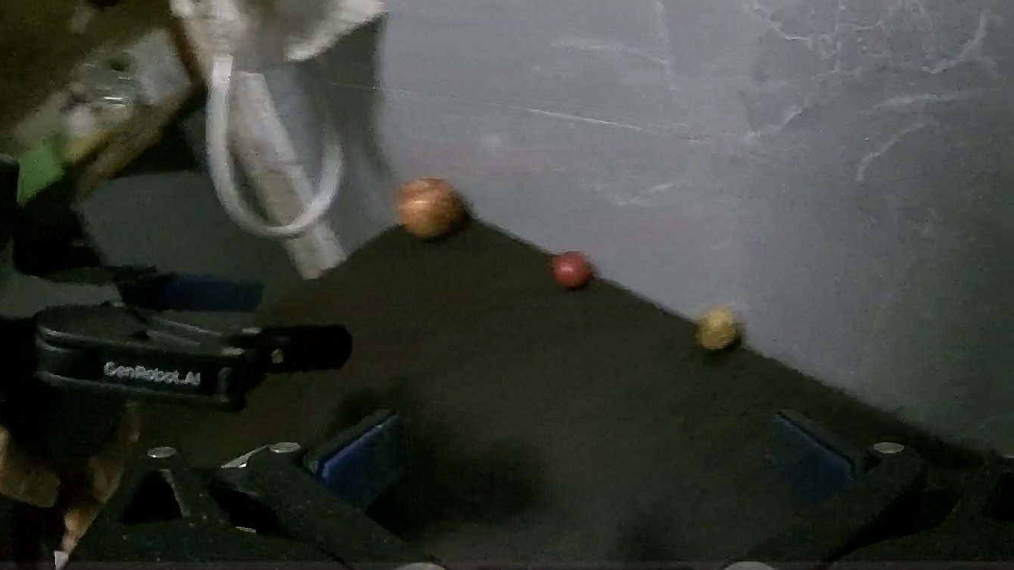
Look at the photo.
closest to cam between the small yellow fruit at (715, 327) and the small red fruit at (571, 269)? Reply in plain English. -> Comparing the small yellow fruit at (715, 327) with the small red fruit at (571, 269), the nearer to the camera is the small yellow fruit.
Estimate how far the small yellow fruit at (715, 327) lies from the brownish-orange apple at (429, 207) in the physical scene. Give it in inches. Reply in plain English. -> The Euclidean distance from the brownish-orange apple at (429, 207) to the small yellow fruit at (715, 327) measures 12.6 in.
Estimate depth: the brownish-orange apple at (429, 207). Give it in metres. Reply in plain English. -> The distance from the camera to the brownish-orange apple at (429, 207) is 0.551 m.
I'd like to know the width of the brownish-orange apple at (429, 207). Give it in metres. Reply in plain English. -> The brownish-orange apple at (429, 207) has a width of 0.071 m.
